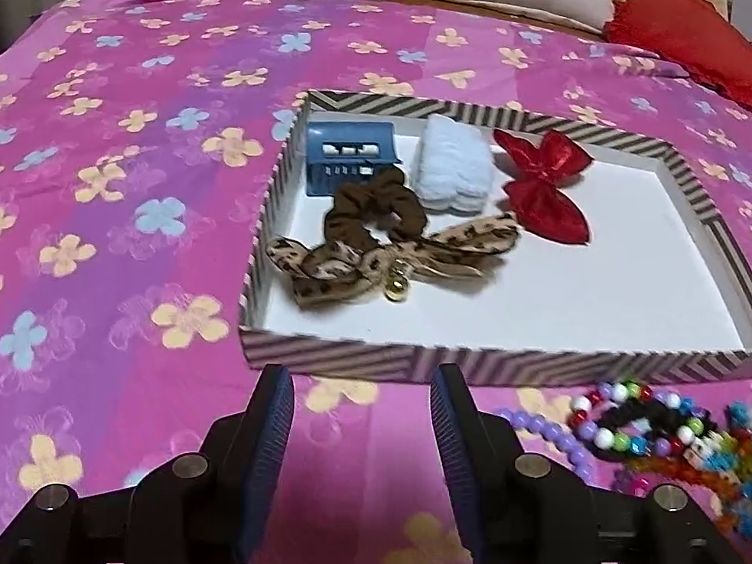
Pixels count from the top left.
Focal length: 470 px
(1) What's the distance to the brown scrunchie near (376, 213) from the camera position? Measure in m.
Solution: 0.274 m
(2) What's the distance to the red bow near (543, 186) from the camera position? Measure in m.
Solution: 0.315 m
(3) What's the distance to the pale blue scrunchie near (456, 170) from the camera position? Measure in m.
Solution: 0.294 m
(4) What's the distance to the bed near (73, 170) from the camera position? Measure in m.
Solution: 0.329 m
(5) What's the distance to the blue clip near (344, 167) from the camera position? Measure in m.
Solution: 0.304 m
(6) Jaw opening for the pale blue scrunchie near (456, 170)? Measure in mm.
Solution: 53 mm
